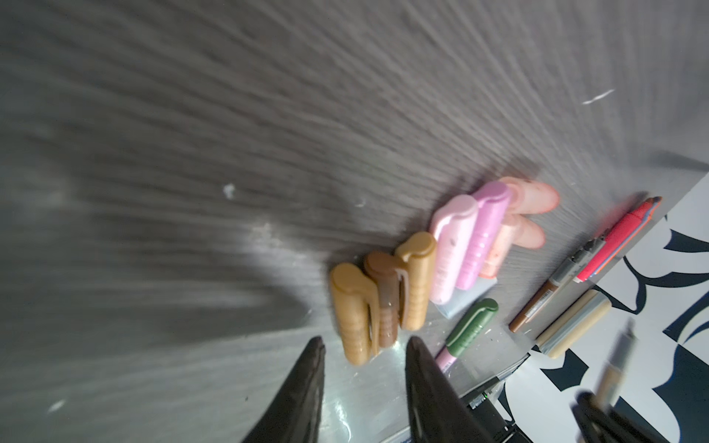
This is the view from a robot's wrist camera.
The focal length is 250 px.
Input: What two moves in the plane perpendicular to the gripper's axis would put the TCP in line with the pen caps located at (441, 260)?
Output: right: 1.4 inches, up: 0.9 inches
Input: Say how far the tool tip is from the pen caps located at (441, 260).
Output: 1.9 inches
